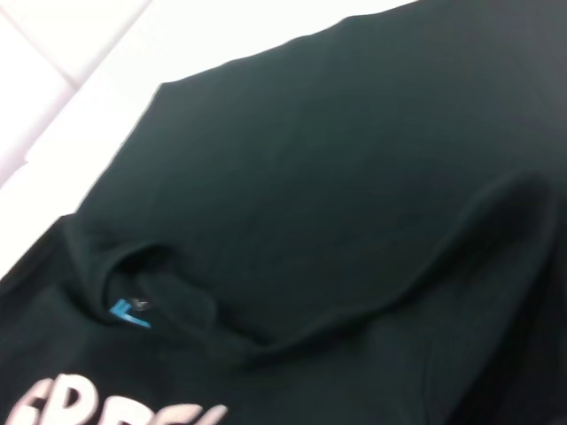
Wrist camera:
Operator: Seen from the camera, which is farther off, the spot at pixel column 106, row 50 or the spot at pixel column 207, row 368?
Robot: The spot at pixel column 106, row 50.
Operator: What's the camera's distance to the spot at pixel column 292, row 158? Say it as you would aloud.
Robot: Forty-three centimetres.
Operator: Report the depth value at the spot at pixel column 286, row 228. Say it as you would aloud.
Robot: Thirty-eight centimetres.
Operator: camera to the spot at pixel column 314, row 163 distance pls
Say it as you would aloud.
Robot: Forty-one centimetres.
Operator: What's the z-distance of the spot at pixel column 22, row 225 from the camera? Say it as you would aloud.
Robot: Sixty-five centimetres.
